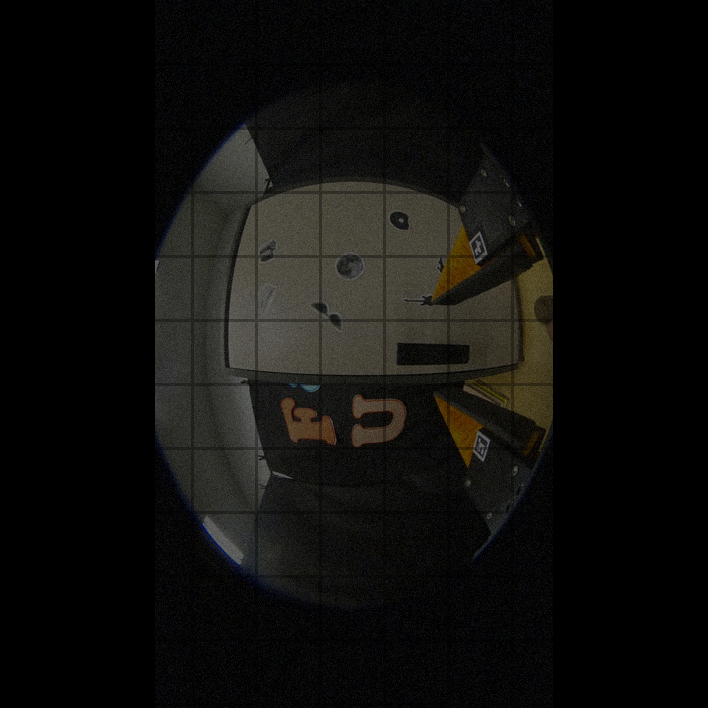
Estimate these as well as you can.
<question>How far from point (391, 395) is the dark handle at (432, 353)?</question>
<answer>Taking depth into account, the dark handle at (432, 353) and point (391, 395) are 58.3 centimetres apart.</answer>
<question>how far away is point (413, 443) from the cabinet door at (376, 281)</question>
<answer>The direct distance between the cabinet door at (376, 281) and point (413, 443) works out to 92.1 centimetres.</answer>
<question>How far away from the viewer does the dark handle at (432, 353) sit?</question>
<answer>The camera is separated from the dark handle at (432, 353) by 26.1 centimetres.</answer>
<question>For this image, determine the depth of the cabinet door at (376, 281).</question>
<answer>In camera coordinates, the cabinet door at (376, 281) has a depth of 24.7 centimetres.</answer>
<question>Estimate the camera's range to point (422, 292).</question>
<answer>The distance from the camera to point (422, 292) is 24.9 centimetres.</answer>
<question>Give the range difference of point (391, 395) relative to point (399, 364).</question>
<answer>The distance from the camera to point (391, 395) exceeds that to point (399, 364) by 54.5 centimetres.</answer>
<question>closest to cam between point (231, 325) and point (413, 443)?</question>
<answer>Between point (231, 325) and point (413, 443), the one more in the foreground is point (231, 325).</answer>
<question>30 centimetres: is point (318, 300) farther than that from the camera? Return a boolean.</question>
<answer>false</answer>
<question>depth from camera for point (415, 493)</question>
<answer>The z-distance from the camera to point (415, 493) is 71.4 centimetres.</answer>
